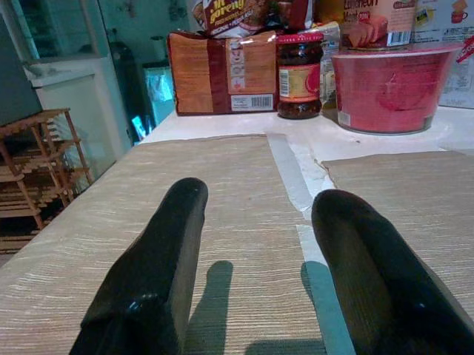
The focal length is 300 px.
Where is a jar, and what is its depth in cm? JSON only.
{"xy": [300, 51], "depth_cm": 38.1}
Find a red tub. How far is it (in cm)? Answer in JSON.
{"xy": [389, 90], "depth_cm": 30.3}
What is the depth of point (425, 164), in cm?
25.0
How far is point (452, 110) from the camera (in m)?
0.39
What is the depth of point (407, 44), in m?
0.34
